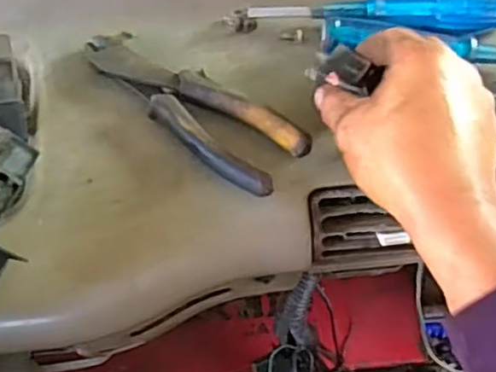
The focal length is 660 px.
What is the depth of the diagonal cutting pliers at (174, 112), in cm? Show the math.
Opposite edges: (95, 37), (296, 157)
Physical size across the view ≈ 15.4 cm
Size in pixels = √((296 - 95)² + (157 - 37)²) = 234 px
Distance from the camera = focal length × physical size / size in pixels = 660 × 15.4 / 234 = 43.4 cm
